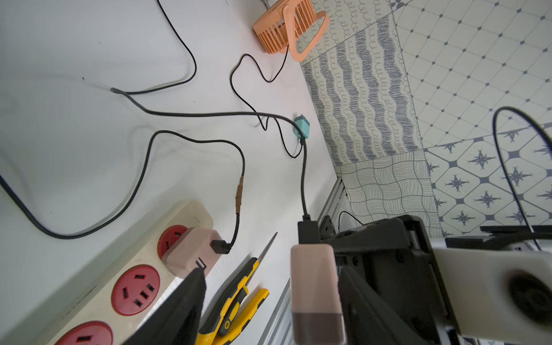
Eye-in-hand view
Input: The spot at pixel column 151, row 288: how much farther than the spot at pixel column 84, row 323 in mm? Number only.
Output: 33
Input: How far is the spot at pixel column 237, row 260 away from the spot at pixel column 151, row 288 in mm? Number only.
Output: 126
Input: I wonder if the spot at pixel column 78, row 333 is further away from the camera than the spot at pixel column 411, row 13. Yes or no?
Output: No
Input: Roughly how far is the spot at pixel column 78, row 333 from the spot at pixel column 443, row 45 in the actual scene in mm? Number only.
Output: 720
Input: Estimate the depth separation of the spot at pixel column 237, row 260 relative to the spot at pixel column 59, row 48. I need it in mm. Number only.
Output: 111
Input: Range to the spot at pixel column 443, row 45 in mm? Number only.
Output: 443
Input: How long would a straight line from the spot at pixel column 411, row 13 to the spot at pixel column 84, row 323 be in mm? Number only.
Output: 714
